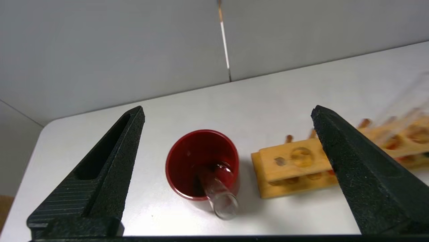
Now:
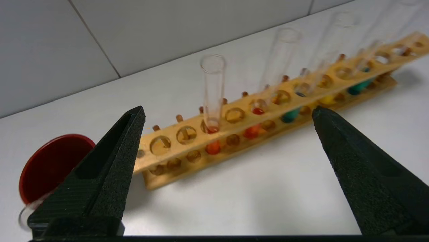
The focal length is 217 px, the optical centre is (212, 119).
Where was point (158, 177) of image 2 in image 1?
[273, 188]
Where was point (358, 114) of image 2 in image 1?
out of view
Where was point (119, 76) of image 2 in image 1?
[230, 79]
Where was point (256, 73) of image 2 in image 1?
[381, 94]
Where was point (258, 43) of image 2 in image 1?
[382, 62]
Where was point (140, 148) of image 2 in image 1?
[280, 155]
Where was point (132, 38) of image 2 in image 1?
[256, 45]
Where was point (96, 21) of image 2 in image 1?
[233, 27]
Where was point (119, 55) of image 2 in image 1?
[238, 60]
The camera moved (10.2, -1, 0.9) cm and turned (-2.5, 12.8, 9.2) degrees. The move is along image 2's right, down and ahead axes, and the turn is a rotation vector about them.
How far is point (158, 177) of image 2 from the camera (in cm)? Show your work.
Match in image 1: (273, 188)
Lens distortion: small
Without the rotation = (273, 188) rotated by (2.5, -12.8, -9.2) degrees = (232, 169)
Parallax in x = 232 - 158 = 74 px
Pixels from centre = 232 - 212 = 20 px
Depth = (focal length × move right - pixels from centre × move ahead) / parallax = (217 × 10.2 - 20 × 0.9) / 74 = (2213.4 - 18) / 74 = 2195.4 / 74 = 29.7 cm
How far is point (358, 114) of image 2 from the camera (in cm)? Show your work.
Match in image 1: out of view, so can't triangulate
Depth ≈ 33.2 cm
